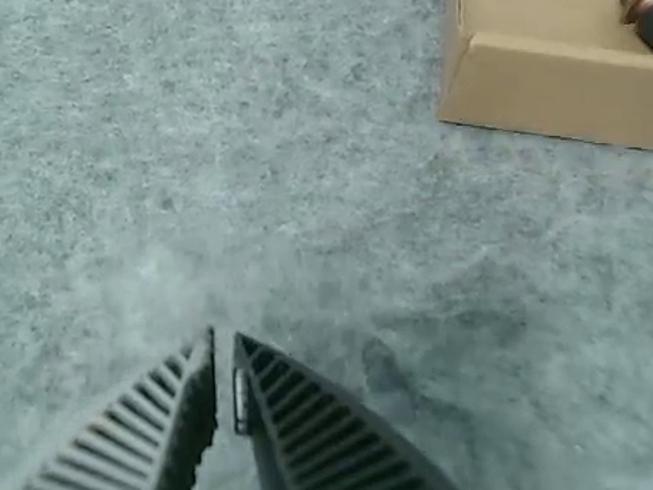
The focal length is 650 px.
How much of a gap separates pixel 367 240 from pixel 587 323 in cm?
6.3

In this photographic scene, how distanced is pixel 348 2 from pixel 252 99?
2.24 inches

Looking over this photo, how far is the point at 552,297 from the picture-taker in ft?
0.60

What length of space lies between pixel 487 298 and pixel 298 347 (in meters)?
0.05

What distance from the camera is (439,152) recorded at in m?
0.21

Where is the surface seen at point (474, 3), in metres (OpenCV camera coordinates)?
(0.055, -0.090, 0.249)

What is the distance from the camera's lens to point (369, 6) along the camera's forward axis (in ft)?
0.81

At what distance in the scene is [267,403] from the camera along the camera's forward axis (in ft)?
0.36

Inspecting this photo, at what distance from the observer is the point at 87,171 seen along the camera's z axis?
209 mm

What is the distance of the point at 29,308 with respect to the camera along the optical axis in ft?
0.61

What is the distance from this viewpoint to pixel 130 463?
0.09 metres

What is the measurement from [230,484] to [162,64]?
146 millimetres

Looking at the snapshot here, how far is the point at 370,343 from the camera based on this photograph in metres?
0.18

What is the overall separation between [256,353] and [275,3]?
0.544ft

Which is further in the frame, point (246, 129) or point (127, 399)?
point (246, 129)

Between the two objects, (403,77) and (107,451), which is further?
(403,77)

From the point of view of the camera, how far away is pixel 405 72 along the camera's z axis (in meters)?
0.23

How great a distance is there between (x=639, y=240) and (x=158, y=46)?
171 millimetres

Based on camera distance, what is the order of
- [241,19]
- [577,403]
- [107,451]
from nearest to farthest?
[107,451] → [577,403] → [241,19]

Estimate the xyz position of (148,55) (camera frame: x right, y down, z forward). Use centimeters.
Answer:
(-6.4, -6.8, 23.2)

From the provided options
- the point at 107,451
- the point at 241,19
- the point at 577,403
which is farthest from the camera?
the point at 241,19

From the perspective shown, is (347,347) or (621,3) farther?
(621,3)

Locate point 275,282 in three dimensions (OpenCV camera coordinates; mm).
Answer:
(-15, 11, 187)
